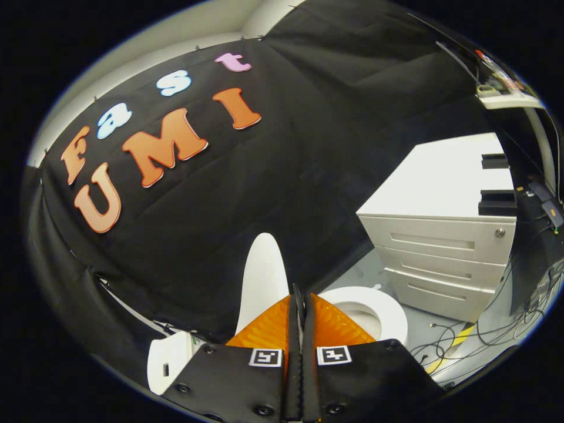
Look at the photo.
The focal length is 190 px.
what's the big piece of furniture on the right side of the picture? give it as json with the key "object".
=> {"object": "drawer cabinet"}
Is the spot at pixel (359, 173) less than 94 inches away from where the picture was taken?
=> yep
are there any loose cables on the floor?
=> yes, there are
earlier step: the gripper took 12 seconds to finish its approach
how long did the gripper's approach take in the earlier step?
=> it took 12 seconds.
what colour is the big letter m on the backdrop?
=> the letter m is orange.
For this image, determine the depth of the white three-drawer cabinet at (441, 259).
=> 13.9 inches
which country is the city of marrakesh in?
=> morocco
